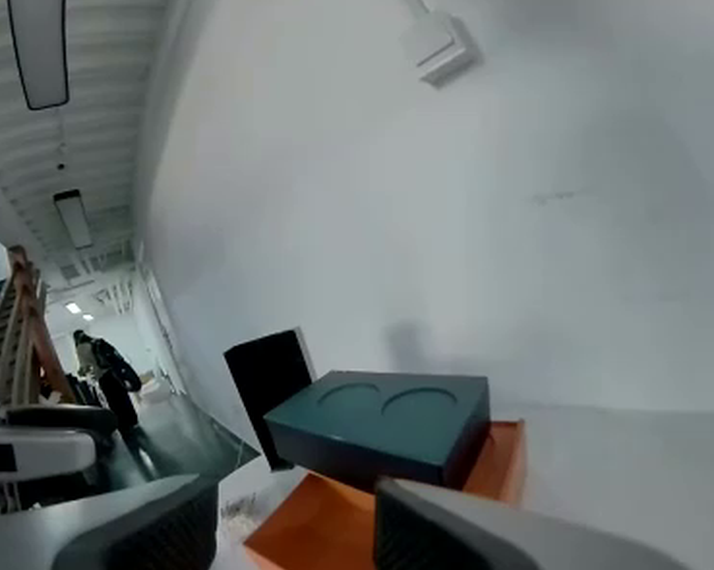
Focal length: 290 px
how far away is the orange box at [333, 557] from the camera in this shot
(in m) Approx. 0.238 metres.
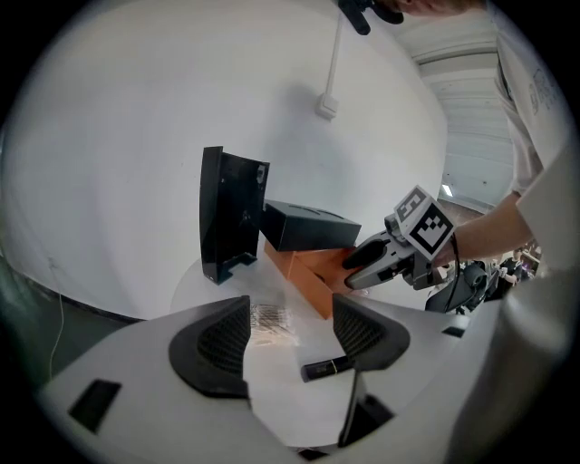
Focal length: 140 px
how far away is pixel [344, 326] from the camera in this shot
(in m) Approx. 0.092 metres.
